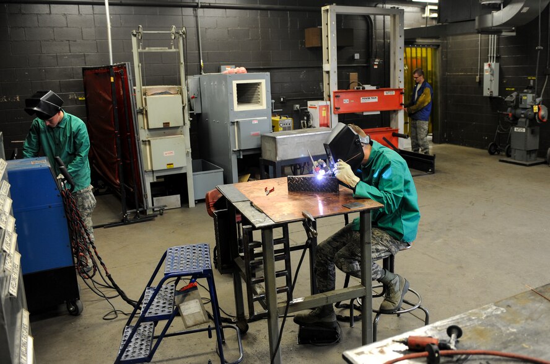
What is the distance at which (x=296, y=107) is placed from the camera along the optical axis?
8.61 m

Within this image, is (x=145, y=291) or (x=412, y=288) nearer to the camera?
(x=145, y=291)

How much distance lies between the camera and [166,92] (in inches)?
237

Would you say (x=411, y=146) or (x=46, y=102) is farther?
(x=411, y=146)

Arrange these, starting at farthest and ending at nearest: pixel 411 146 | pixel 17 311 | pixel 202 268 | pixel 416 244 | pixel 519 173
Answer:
1. pixel 411 146
2. pixel 519 173
3. pixel 416 244
4. pixel 202 268
5. pixel 17 311

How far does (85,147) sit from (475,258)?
361cm

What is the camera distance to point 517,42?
841 cm

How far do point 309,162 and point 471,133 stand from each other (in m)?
4.95

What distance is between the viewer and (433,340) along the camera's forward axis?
60.4 inches

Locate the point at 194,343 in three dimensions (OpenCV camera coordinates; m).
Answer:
(-0.52, 1.05, 3.10)

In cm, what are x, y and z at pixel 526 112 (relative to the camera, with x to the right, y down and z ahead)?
(404, -111, 766)

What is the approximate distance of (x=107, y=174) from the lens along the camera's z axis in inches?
269

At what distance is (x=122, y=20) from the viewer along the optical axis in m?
7.22

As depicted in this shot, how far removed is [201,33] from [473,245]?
537 cm

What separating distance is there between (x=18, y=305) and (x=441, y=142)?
958cm

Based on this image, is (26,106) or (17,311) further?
(26,106)

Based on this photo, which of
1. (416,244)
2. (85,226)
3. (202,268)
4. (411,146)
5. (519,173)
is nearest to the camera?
(202,268)

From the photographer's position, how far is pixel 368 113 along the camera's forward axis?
7.46 m

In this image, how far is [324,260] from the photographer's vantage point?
299cm

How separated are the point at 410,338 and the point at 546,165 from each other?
752 cm

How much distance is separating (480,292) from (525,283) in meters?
0.42

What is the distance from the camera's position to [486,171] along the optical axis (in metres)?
7.55

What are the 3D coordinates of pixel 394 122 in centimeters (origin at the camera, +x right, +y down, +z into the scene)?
(194, -97, 777)
